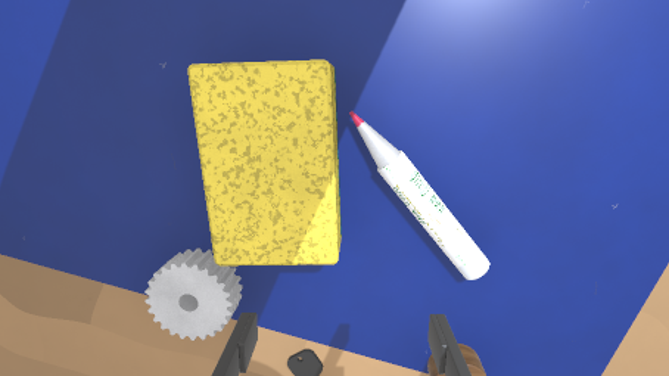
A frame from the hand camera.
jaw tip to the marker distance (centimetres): 10.4
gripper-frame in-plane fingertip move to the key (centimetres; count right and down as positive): -2.8, +10.8
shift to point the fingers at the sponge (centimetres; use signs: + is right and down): -3.9, -4.9
